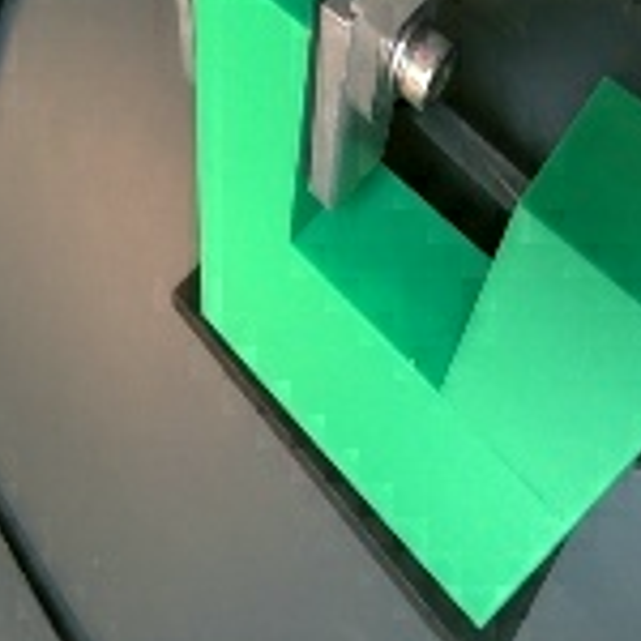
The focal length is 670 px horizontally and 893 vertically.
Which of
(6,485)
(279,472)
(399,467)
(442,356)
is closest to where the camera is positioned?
(442,356)

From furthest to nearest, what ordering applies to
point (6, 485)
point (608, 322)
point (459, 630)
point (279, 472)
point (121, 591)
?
1. point (6, 485)
2. point (121, 591)
3. point (279, 472)
4. point (459, 630)
5. point (608, 322)

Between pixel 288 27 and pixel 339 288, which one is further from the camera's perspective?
pixel 339 288

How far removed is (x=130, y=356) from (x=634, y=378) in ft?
0.67

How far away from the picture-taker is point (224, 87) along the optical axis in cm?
13.6

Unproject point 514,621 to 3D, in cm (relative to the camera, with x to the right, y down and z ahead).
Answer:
(5.0, 5.9, 18.6)

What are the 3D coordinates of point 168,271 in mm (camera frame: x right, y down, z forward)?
(-59, -14, 254)

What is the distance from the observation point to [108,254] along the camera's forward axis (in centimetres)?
26.6

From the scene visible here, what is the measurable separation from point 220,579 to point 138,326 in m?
0.08

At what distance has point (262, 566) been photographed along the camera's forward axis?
250mm

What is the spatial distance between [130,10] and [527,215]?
0.644 feet

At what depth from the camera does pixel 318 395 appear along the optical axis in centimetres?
17.3

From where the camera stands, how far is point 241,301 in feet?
0.58

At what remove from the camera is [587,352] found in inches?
4.22

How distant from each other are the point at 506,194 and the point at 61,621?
0.814ft

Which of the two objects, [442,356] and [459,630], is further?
[459,630]

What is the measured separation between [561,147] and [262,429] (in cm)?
15.6

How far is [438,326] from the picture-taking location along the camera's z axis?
0.471 feet

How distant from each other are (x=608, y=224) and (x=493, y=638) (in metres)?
0.11

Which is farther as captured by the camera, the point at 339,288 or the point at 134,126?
the point at 134,126

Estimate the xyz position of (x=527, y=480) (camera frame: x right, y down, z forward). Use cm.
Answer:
(3.8, 2.2, 13.3)

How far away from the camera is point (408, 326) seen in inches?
5.64

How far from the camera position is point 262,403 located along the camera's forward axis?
19.9 cm
